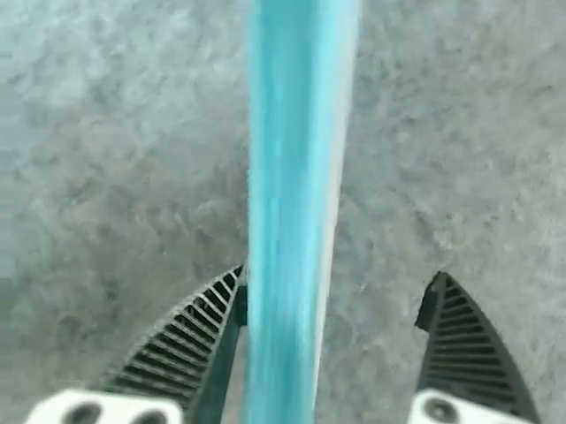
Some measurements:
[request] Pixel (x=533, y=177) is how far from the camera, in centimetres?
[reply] That's 23.5 centimetres.
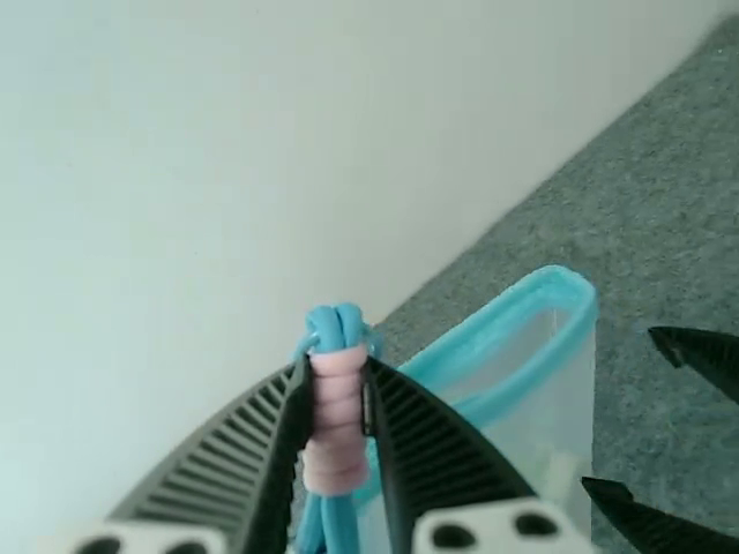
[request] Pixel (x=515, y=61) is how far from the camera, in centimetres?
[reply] That's 50.0 centimetres.
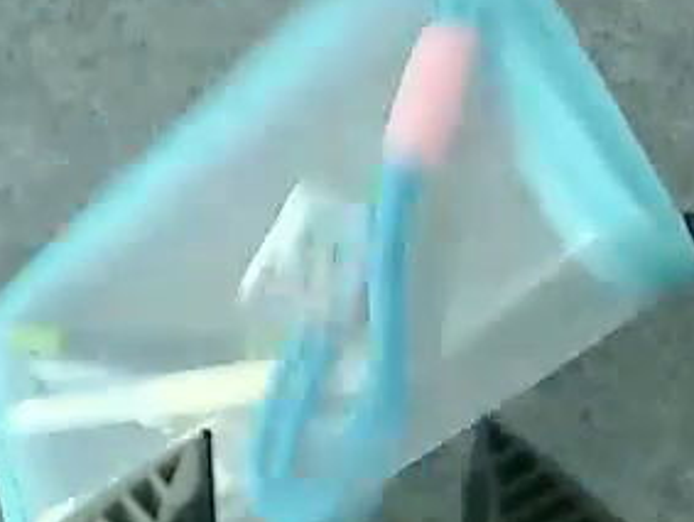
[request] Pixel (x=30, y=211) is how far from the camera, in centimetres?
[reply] That's 38.7 centimetres.
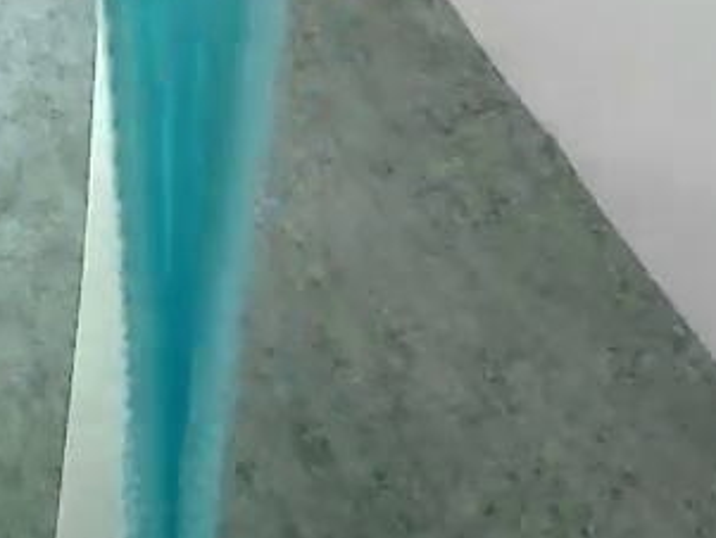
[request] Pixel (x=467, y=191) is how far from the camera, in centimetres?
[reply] That's 41.5 centimetres.
